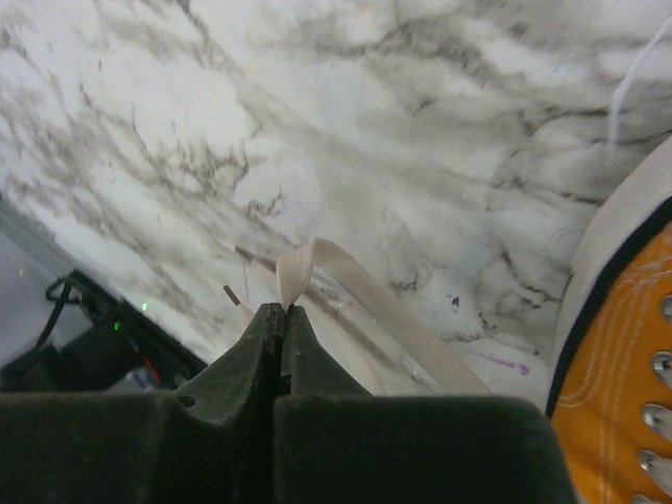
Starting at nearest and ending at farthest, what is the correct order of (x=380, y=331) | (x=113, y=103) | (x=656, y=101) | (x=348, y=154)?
(x=656, y=101) < (x=348, y=154) < (x=380, y=331) < (x=113, y=103)

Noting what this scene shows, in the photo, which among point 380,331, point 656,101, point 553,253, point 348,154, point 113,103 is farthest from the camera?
point 113,103

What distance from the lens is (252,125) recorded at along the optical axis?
215 millimetres

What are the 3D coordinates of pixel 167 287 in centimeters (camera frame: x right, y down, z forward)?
(-13.9, 2.9, 36.6)

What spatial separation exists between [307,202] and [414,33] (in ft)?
0.306

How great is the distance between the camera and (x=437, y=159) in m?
0.170

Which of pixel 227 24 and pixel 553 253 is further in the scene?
pixel 227 24

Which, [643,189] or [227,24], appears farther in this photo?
[227,24]

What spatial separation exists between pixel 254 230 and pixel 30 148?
27.2 centimetres

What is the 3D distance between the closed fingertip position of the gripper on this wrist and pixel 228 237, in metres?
0.140

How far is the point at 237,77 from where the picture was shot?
205mm

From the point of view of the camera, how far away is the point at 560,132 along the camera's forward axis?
14.3 centimetres

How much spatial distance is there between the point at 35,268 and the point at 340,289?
53.1cm

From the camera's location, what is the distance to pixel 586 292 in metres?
0.135

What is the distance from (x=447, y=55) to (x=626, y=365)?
0.106 metres

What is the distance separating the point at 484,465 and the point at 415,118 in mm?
151

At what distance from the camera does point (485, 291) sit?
0.618ft

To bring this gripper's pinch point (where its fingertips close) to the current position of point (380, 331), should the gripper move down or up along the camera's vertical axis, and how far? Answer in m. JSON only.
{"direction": "down", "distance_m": 0.021}

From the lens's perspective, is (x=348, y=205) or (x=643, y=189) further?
(x=348, y=205)

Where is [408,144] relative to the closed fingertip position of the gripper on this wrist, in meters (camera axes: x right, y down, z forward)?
(0.043, -0.060, 0.025)

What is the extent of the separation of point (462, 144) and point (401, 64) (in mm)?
35

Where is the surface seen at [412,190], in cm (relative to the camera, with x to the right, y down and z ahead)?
(3.0, -2.4, 18.4)

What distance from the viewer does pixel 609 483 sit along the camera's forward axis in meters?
0.146

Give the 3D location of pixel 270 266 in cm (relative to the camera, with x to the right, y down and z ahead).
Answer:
(-3.9, 0.8, 26.7)

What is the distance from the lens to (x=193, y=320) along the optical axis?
0.369 meters

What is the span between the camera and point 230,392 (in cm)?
7.6

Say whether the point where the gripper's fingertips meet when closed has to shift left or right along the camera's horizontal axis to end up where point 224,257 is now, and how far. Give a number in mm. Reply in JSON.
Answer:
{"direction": "left", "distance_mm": 57}
